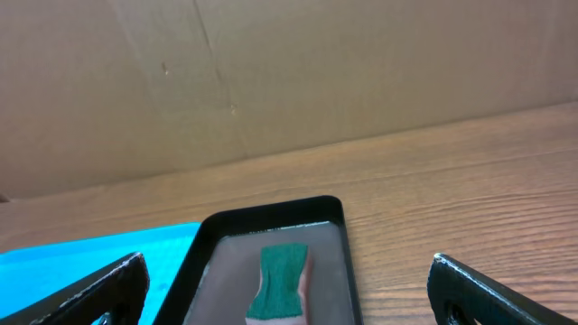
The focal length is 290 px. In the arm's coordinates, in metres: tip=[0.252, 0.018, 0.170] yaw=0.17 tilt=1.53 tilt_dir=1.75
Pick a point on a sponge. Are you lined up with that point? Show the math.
Sponge: at (282, 282)
Spot straight below the gripper: below the image
Error right in the image ≈ -0.040 m
Error up in the image ≈ 0.135 m
Image right, in the arm's axes = (cos(yaw), sin(yaw)) = (cos(0.17), sin(0.17)) = (0.986, 0.169)
Image up, in the arm's axes = (-sin(yaw), cos(yaw)) = (-0.169, 0.986)
Move = error right · image right + error up · image up = -0.040 · (0.986, 0.169) + 0.135 · (-0.169, 0.986) = (-0.062, 0.126) m
New position = tip + move = (0.252, 0.018) + (-0.062, 0.126) = (0.190, 0.144) m
Distance to move = √((-0.062)² + 0.126²) = 0.140 m
Lined up (within 0.02 m)? 0.140 ≥ 0.02, so no
